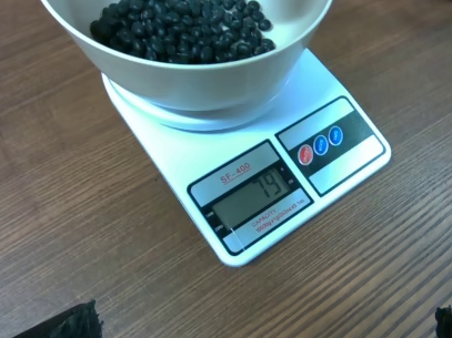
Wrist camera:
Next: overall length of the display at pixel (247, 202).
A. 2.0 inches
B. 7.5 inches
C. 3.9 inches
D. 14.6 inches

A

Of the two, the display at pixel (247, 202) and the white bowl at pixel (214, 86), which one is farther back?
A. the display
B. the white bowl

A

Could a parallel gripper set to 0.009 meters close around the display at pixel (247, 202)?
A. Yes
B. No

B

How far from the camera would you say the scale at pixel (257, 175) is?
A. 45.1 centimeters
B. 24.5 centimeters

B

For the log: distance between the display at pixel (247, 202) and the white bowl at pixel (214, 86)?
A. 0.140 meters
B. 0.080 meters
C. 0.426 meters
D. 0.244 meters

B

